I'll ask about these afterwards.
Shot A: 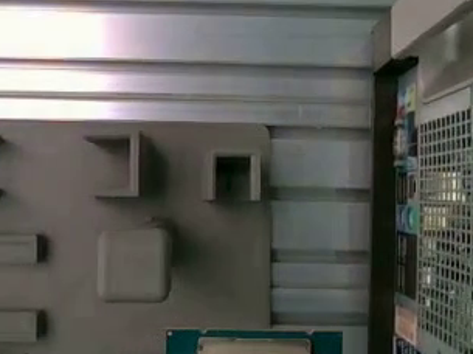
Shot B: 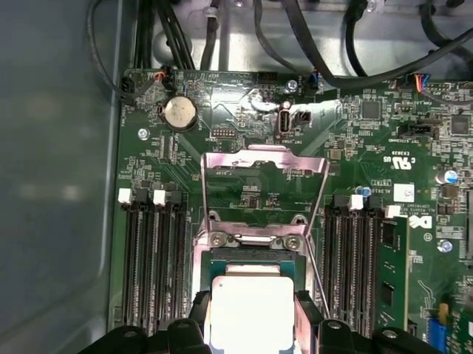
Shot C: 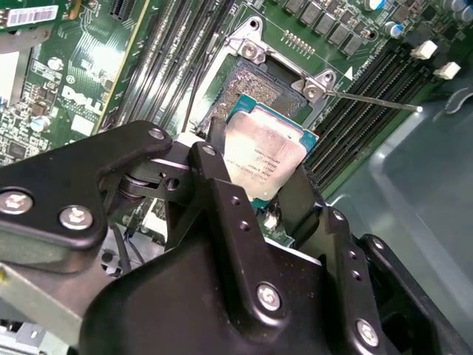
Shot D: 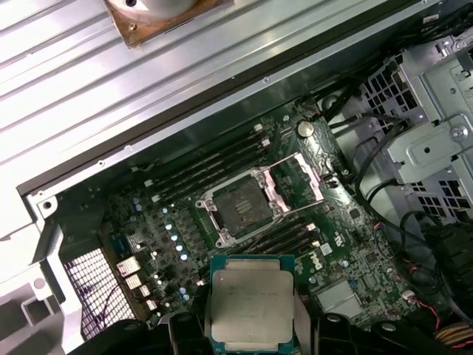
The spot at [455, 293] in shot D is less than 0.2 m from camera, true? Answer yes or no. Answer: No.
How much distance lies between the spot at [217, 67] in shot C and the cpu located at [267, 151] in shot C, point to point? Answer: About 0.067 m.
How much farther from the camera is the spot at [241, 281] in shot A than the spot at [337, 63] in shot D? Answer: 0.089 m.
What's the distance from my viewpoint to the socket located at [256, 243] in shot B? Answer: About 0.168 m.
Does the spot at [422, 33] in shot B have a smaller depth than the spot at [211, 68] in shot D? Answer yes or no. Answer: Yes.
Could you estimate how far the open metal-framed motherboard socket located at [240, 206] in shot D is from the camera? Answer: About 0.364 m.
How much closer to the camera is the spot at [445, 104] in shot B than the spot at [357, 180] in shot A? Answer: 0.211 m.
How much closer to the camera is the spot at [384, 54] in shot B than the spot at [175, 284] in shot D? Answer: 0.158 m.
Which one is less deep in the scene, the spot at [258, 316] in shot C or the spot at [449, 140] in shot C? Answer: The spot at [258, 316] in shot C.
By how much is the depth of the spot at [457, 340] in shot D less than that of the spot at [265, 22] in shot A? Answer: 0.102 m.
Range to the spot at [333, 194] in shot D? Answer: About 0.367 m.
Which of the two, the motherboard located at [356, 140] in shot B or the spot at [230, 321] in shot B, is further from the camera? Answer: The motherboard located at [356, 140] in shot B.
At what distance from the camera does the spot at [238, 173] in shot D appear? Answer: About 0.365 m.
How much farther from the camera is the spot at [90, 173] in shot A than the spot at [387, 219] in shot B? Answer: 0.215 m.
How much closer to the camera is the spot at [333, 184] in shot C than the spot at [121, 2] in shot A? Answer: 0.173 m.
